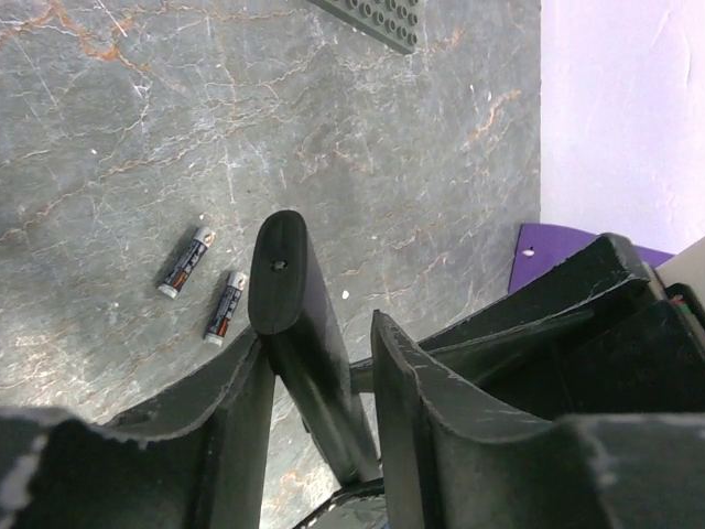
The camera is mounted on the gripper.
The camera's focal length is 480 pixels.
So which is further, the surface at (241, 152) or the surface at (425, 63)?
surface at (425, 63)
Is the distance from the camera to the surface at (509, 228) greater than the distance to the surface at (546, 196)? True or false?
False.
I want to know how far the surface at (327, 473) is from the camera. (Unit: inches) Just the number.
13.8
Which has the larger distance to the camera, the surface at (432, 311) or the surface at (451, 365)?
surface at (432, 311)
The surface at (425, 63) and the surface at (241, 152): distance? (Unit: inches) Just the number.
9.2
